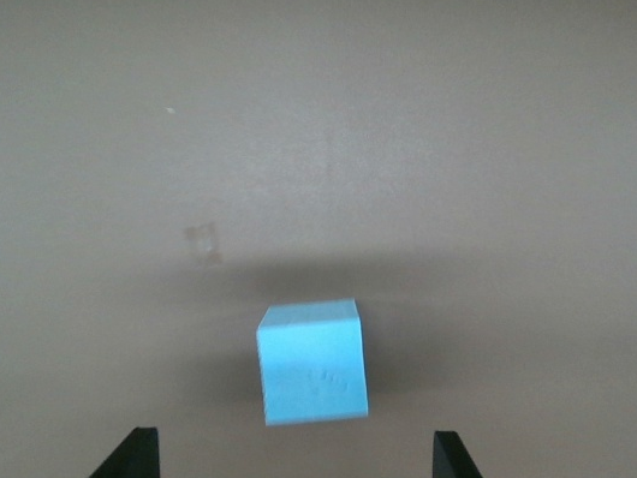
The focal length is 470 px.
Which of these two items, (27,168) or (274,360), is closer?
(274,360)

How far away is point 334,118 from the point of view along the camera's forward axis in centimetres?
33.0

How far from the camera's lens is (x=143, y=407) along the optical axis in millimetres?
340

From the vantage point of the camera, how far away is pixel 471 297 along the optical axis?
33.7 centimetres

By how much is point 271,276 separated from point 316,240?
0.137 feet

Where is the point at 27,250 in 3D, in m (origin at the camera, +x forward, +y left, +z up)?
(0.333, 0.207, -0.008)

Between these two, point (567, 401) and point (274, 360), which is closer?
point (274, 360)

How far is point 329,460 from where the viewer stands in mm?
343

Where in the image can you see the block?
[313, 362]

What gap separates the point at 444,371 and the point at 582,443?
12.4 cm

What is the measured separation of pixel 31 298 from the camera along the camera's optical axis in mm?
335

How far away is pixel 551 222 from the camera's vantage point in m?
0.34

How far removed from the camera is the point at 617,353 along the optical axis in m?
0.34

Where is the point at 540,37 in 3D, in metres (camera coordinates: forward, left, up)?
(0.328, -0.155, 0.141)

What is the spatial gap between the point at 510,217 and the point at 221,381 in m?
0.24

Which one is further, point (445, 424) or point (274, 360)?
point (445, 424)

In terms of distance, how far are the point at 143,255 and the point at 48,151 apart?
9.6cm

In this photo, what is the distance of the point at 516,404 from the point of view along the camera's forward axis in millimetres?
342
